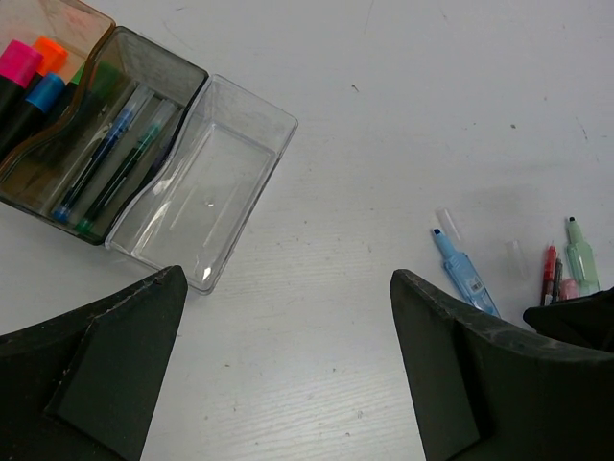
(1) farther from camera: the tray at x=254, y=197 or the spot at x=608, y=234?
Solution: The spot at x=608, y=234.
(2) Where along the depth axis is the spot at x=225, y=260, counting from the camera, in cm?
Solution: Roughly 33.5cm.
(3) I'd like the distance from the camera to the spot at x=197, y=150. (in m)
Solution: Roughly 0.351m.
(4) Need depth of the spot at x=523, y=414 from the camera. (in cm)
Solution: Roughly 6.3cm.
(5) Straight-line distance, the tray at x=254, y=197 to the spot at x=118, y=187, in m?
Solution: Roughly 0.118m.
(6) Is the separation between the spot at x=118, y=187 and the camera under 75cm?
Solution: Yes.
